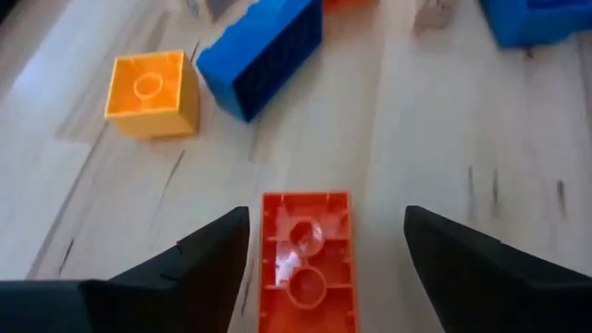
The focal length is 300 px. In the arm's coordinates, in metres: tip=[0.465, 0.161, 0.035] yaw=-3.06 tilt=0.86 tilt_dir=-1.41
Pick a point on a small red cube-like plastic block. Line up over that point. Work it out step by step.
Small red cube-like plastic block: pixel (307, 283)
Going straight down, the gripper lands at: (326, 221)
Gap right in the picture ≈ -0.007 m
Gap up in the picture ≈ -0.023 m
Picture right, in the arm's axes = (cos(yaw), sin(yaw)) = (cos(-3.06), sin(-3.06)) = (-0.997, -0.082)
Picture up, in the arm's axes = (-sin(yaw), cos(yaw)) = (0.082, -0.997)
Move = gap right * picture right + gap up * picture up = -0.007 * (-0.997, -0.082) + (-0.023) * (0.082, -0.997) = (0.005, 0.024) m
New position = tip + move = (0.465, 0.161) + (0.005, 0.024) = (0.470, 0.185) m
Distance to move = sqrt(0.005^2 + 0.024^2) = 0.025 m
Already lined up (within 0.02 m)? 0.025 >= 0.02, so no
